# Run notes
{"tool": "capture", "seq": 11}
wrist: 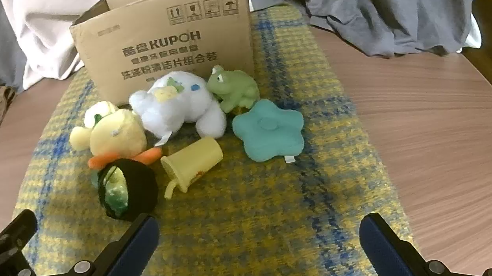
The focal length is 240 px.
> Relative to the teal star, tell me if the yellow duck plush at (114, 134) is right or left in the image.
Left.
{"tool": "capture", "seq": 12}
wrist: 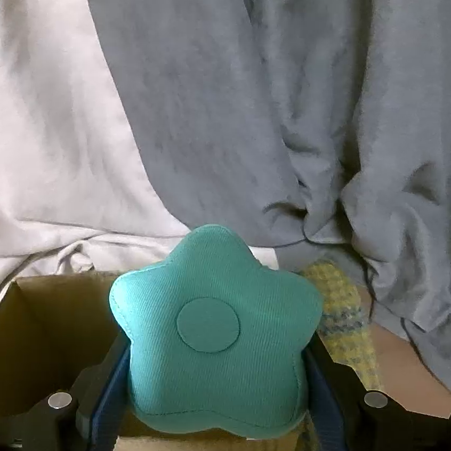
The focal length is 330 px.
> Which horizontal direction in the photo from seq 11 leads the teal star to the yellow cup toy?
Left.
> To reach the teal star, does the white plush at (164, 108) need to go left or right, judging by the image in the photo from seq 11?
Right.
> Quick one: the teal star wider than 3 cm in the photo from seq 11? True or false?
True.
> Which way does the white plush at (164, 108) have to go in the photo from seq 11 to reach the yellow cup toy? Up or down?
Down.
